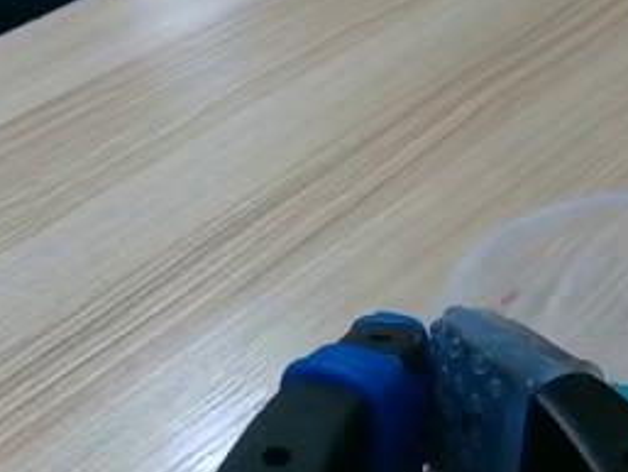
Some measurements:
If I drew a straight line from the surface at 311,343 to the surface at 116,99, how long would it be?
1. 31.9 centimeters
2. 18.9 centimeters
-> 2. 18.9 centimeters
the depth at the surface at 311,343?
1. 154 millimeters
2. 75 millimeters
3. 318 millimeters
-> 3. 318 millimeters
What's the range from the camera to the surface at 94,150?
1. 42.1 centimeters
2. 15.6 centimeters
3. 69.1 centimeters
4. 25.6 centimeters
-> 1. 42.1 centimeters
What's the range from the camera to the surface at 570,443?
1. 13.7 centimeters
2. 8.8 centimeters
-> 2. 8.8 centimeters
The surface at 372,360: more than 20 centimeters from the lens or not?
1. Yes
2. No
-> 2. No
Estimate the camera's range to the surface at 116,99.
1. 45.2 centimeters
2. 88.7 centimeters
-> 1. 45.2 centimeters
